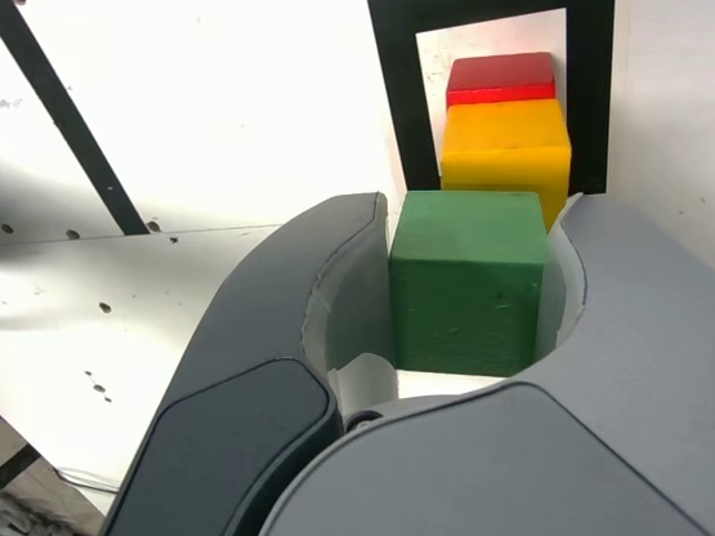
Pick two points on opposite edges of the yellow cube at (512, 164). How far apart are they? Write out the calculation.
Real size: about 3.9 cm
Edge pixels: (441, 164), (570, 164)
Size in pixels = 570 - 441 = 129 px
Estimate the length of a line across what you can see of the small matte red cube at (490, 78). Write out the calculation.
Real size: about 3.9 cm
Edge pixels: (448, 82), (553, 74)
Size in pixels = sqrt((553 - 448)^2 + (82 - 74)^2) = 105 px
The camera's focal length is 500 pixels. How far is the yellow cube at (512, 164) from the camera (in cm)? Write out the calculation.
Distance from the camera = focal length * real size / size in pixels = 500 * 3.9 / 129 = 15.1 cm
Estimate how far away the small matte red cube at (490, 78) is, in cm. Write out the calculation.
Distance from the camera = focal length * real size / size in pixels = 500 * 3.9 / 105 = 18.6 cm
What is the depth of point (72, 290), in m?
0.37
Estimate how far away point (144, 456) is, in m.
0.07
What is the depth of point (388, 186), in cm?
26.5
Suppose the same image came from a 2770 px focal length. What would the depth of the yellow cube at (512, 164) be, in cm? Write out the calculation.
Distance from the camera = focal length * real size / size in pixels = 2770 * 3.9 / 129 = 83.7 cm
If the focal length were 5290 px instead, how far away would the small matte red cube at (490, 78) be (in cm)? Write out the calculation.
Distance from the camera = focal length * real size / size in pixels = 5290 * 3.9 / 105 = 196.5 cm
